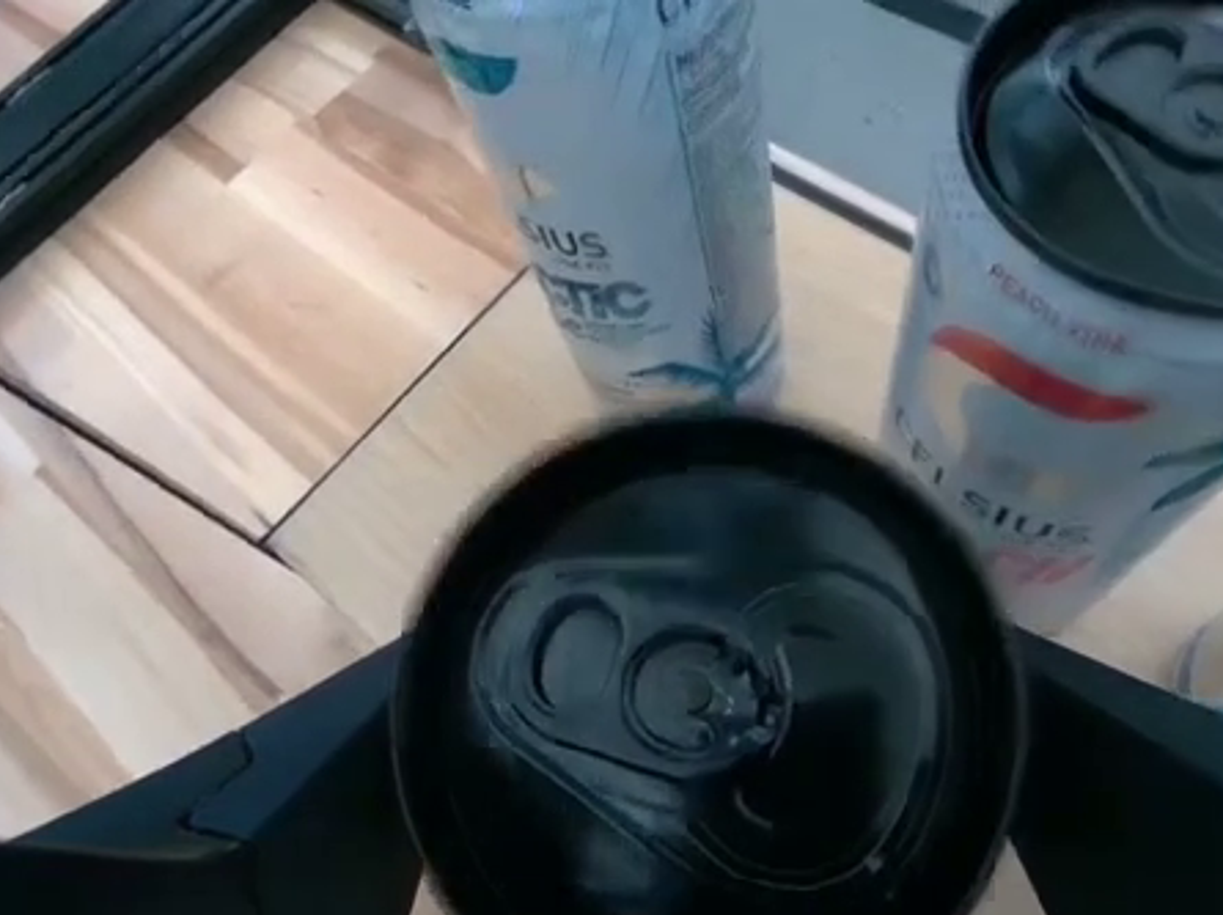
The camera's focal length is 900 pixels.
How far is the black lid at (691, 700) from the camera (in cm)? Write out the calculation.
Physical size: about 5.6 cm
Endpoints: (397, 700), (1020, 700)
Size in the image = 1020 - 397 = 623 px
Distance = focal length * physical size / size in the image = 900 * 5.6 / 623 = 8.1 cm
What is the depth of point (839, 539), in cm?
8.6
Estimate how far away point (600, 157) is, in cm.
15.3
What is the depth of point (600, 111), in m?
0.144
